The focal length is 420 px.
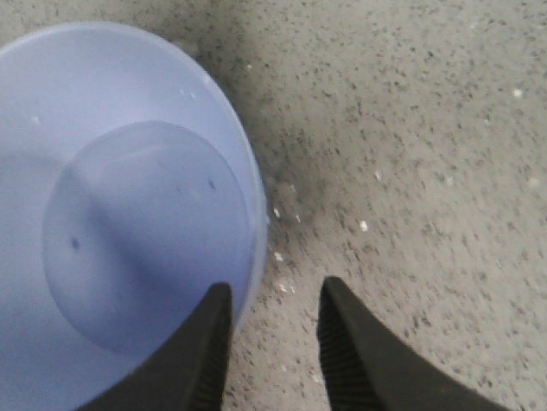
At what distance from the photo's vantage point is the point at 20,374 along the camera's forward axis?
0.173 meters

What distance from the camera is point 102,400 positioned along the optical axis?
66 mm

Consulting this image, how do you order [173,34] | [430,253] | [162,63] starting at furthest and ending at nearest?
[173,34]
[430,253]
[162,63]

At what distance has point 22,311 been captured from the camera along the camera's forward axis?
0.194 m

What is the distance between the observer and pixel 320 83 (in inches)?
8.29

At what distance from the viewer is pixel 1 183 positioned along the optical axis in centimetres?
19.9

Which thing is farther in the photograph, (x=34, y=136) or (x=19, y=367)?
(x=34, y=136)

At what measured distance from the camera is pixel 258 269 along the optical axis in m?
0.153

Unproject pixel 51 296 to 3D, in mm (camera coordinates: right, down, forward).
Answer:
(-107, 44, 208)

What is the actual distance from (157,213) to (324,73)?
108mm

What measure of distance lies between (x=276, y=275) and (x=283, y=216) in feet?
0.092

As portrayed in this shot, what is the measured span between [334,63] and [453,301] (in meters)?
0.124

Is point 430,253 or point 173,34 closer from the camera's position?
point 430,253

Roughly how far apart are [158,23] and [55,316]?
16.3cm

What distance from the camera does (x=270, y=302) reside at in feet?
0.656

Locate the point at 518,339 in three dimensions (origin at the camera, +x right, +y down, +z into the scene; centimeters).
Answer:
(10.0, 5.5, 17.4)

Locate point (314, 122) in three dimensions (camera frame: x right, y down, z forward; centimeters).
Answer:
(2.0, -4.1, 20.8)

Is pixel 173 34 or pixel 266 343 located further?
pixel 173 34

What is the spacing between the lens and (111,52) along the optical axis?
0.563ft

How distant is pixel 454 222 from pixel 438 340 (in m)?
0.051

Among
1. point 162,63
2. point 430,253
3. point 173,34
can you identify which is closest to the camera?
point 162,63

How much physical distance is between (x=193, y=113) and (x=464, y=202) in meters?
0.127

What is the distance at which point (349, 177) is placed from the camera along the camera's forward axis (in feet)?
0.656
